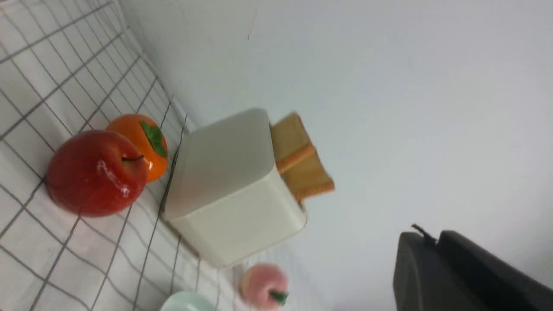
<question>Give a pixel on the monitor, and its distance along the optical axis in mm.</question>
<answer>I can't answer that: there isn't a monitor in the photo.</answer>
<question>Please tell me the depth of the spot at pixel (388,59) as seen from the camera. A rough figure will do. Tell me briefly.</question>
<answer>About 736 mm.</answer>
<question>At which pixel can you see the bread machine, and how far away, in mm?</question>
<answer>(229,185), 466 mm</answer>
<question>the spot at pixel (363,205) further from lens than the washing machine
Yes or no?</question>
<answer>I'd need a view that shows the washing machine, and this one doesn't.</answer>
